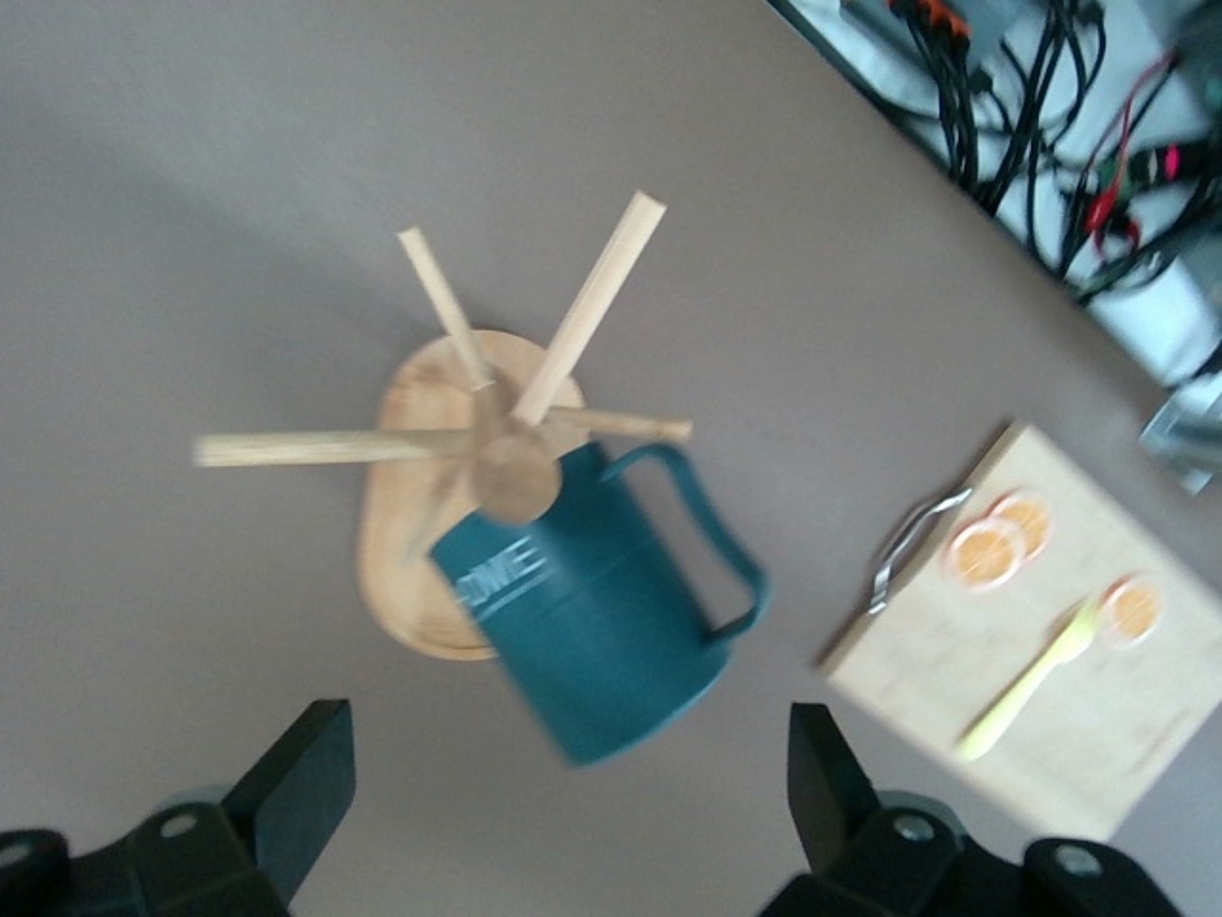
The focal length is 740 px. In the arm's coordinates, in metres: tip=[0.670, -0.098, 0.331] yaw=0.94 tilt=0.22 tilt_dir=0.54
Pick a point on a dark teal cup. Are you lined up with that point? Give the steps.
Dark teal cup: pixel (587, 610)
Spot straight below the gripper: (533, 608)
Error right in the image ~ 0.018 m
Error up in the image ~ -0.001 m
Image right, in the arm's axes = (cos(yaw), sin(yaw)) = (cos(0.94), sin(0.94)) = (0.590, 0.808)
Image up, in the arm's axes = (-sin(yaw), cos(yaw)) = (-0.808, 0.590)
Move = error right * image right + error up * image up = 0.018 * (0.590, 0.808) + (-0.001) * (-0.808, 0.590) = (0.011, 0.014) m
Target = tip + move = (0.670, -0.098) + (0.011, 0.014) = (0.681, -0.084) m
Length of the move = sqrt(0.011**2 + 0.014**2) = 0.018 m
Lined up (within 0.02 m)? 0.018 < 0.02, so yes
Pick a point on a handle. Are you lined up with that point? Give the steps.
Handle: pixel (673, 459)
Spot straight below the gripper: (533, 608)
Error right in the image ~ 0.054 m
Error up in the image ~ 0.045 m
Image right, in the arm's axes = (cos(yaw), sin(yaw)) = (cos(0.94), sin(0.94)) = (0.590, 0.808)
Image up, in the arm's axes = (-sin(yaw), cos(yaw)) = (-0.808, 0.590)
Move = error right * image right + error up * image up = 0.054 * (0.590, 0.808) + 0.045 * (-0.808, 0.590) = (-0.005, 0.070) m
Target = tip + move = (0.670, -0.098) + (-0.005, 0.070) = (0.665, -0.028) m
Length of the move = sqrt((-0.005)**2 + 0.070**2) = 0.070 m
Lined up (within 0.02 m)? 0.070 >= 0.02, so no
